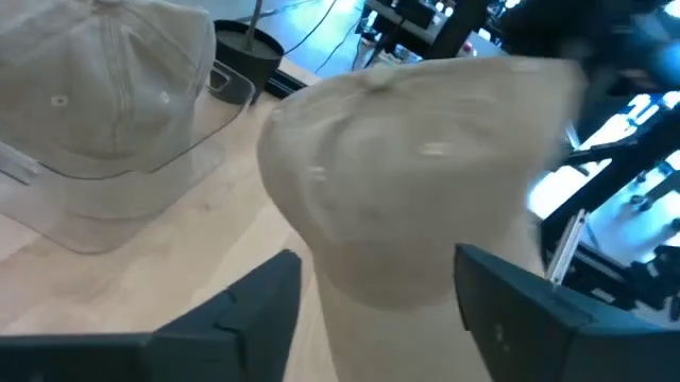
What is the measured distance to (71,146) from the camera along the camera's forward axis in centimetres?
23.4

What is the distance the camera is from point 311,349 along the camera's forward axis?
0.333 meters

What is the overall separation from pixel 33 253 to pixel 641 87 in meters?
0.470

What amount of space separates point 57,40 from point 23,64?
0.023 m

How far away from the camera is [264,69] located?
1.782 ft

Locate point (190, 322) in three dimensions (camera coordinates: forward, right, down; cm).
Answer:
(6.2, -2.8, 2.3)

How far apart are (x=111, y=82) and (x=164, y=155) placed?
87 mm

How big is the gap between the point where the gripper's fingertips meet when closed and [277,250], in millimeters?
308

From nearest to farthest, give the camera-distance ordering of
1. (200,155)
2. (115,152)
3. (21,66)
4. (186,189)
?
(21,66) → (115,152) → (186,189) → (200,155)

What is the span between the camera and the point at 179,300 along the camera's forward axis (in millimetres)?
314

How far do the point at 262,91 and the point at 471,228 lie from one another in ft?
1.861

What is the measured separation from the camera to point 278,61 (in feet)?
1.827

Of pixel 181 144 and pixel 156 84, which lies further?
pixel 181 144

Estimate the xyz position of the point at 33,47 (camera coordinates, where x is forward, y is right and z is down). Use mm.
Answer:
(195, -177, -84)

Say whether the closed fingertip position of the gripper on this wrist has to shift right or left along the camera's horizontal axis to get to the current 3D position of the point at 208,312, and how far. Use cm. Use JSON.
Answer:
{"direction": "left", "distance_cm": 3.6}

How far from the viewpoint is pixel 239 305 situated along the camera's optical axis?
68 mm

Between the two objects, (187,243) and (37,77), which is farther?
(187,243)

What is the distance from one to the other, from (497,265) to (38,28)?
262 mm

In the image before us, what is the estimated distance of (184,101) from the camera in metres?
0.287

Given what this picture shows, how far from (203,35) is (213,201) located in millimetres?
198

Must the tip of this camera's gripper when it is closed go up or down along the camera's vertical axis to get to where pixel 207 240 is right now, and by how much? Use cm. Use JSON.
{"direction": "down", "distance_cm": 3.0}

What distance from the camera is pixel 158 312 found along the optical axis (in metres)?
0.300

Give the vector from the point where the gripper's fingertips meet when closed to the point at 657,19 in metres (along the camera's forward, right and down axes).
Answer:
(0.080, 0.164, -0.116)

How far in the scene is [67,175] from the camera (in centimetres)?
23.8

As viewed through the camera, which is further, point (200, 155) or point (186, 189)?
point (200, 155)

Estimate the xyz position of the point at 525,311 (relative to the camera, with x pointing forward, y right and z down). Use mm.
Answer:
(70, 38, 24)

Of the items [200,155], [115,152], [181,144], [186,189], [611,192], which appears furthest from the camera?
[611,192]
